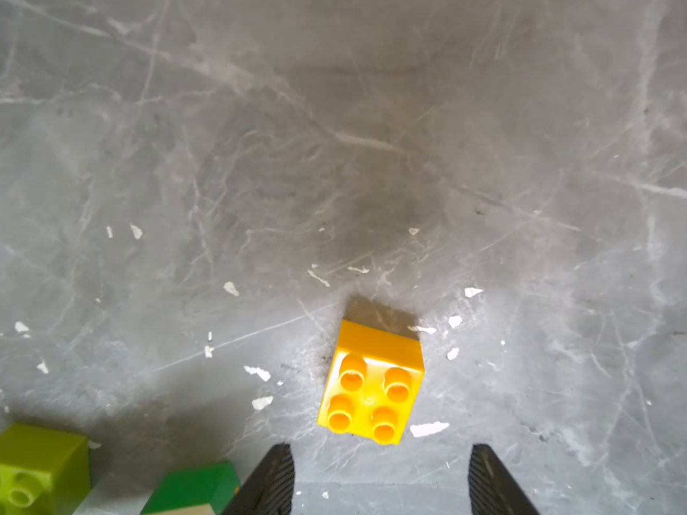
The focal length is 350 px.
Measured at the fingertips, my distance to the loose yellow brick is 3.1 centimetres.
